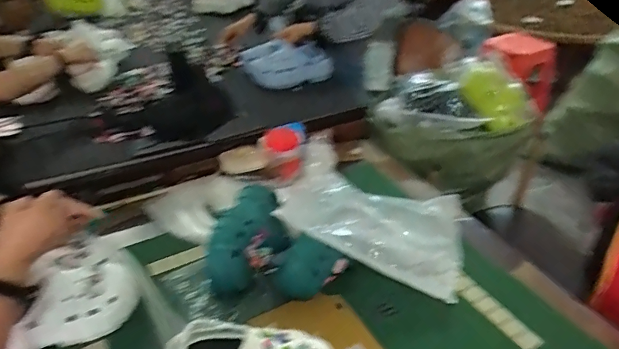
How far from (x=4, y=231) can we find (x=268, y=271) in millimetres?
464

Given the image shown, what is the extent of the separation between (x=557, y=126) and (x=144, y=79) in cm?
181.8

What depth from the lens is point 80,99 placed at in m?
1.330

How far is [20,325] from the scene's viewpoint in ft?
2.312

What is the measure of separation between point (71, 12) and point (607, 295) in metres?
1.970

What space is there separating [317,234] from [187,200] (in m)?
0.438

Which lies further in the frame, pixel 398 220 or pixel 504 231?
pixel 504 231

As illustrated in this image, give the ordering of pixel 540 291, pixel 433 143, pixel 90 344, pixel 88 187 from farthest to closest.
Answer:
pixel 433 143 → pixel 88 187 → pixel 540 291 → pixel 90 344

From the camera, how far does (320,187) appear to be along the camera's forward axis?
2.988 ft

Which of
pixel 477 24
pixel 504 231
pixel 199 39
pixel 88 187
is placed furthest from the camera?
pixel 477 24

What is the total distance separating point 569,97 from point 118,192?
196.7cm

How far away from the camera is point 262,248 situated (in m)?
0.865

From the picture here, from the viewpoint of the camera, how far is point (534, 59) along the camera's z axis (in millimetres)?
2242

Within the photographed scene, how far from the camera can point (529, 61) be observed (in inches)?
88.72

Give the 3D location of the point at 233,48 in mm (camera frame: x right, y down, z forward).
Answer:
(-270, -450, 1591)

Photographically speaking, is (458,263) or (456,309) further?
(458,263)

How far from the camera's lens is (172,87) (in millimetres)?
1376

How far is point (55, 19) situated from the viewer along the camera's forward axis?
181.4 cm

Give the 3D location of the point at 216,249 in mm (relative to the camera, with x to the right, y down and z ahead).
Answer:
(-177, 141, 842)

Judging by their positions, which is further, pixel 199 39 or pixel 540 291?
pixel 199 39

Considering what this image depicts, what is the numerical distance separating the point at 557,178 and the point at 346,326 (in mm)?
1600

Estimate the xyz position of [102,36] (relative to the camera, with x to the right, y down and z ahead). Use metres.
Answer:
(-0.700, -0.465, 1.505)

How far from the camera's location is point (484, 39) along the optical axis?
7.973 feet
